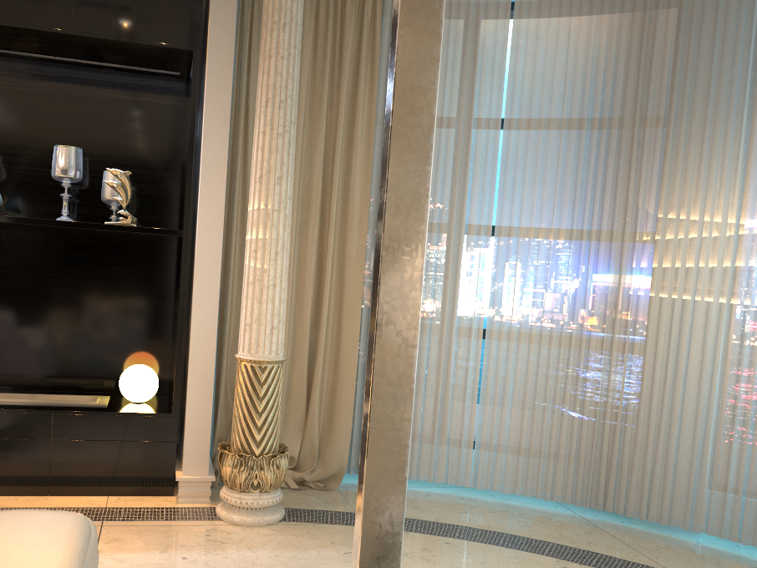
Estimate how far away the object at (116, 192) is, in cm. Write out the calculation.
Edges: (114, 168), (119, 224)
Physical size ≈ 31.1 cm
Size in pixels = √((119 − 114)² + (224 − 168)²) = 56 px
Focal length ≈ 740 px
Depth = focal length × physical size / size in pixels = 740 × 31.1 / 56 = 411.0 cm
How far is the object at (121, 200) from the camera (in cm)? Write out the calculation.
Edges: (116, 168), (119, 225)
Physical size ≈ 29.8 cm
Size in pixels = √((119 − 116)² + (225 − 168)²) = 57 px
Depth = focal length × physical size / size in pixels = 740 × 29.8 / 57 = 386.9 cm
